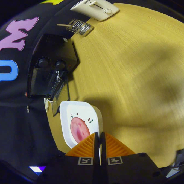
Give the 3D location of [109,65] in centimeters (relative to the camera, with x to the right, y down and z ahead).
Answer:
(4.7, -8.6, 23.2)

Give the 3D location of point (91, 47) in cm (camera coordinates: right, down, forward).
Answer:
(-0.5, -19.0, 29.6)

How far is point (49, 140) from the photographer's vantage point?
2.260 ft

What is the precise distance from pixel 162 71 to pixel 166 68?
0.012m

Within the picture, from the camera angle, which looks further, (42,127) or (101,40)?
(42,127)

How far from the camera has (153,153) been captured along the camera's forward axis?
118mm

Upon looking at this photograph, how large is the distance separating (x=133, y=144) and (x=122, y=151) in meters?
0.127

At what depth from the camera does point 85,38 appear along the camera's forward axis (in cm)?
33.5

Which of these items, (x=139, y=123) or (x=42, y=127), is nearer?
(x=139, y=123)

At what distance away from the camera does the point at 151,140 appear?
13.3cm

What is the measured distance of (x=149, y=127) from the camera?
143 millimetres

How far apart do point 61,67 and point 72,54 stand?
0.249ft

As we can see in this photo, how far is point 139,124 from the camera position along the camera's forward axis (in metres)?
0.163

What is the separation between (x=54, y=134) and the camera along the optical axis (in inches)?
26.43

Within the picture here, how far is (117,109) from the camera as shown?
0.688ft

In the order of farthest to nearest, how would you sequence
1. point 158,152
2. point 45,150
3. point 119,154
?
point 45,150
point 158,152
point 119,154

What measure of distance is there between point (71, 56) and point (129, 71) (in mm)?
226
